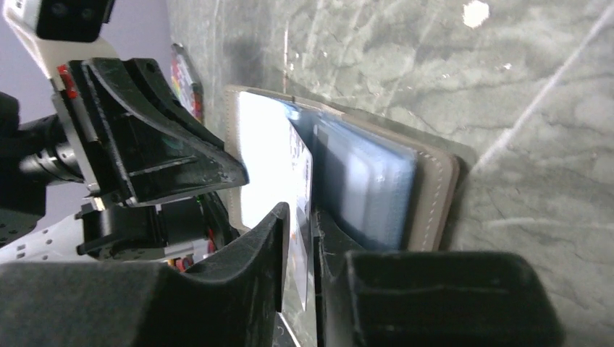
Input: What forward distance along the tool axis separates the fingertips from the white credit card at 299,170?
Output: 1.2 centimeters
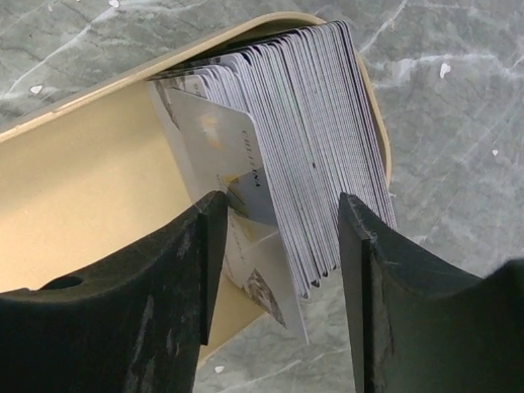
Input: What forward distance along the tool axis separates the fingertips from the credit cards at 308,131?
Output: 1.7 centimeters
